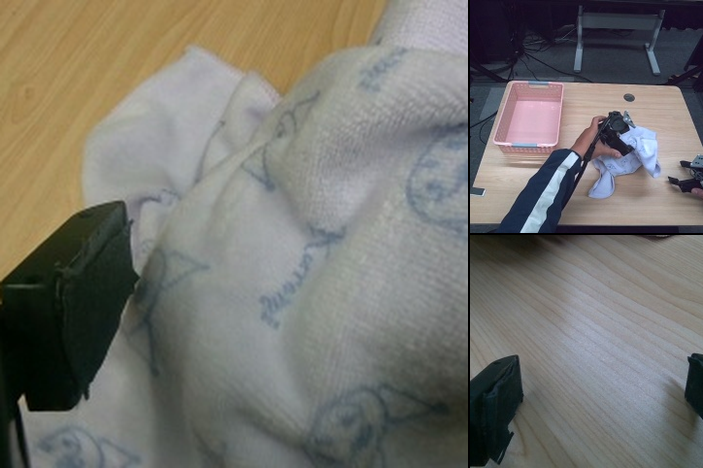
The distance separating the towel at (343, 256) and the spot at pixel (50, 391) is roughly 6.1 centimeters.
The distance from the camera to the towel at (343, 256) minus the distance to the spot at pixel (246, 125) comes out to -16.2 centimeters.
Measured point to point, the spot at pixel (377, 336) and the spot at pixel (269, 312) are 2.3 centimeters apart.
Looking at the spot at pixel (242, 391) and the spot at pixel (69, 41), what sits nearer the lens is the spot at pixel (242, 391).
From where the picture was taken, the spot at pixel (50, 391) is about 7.8 centimeters away.
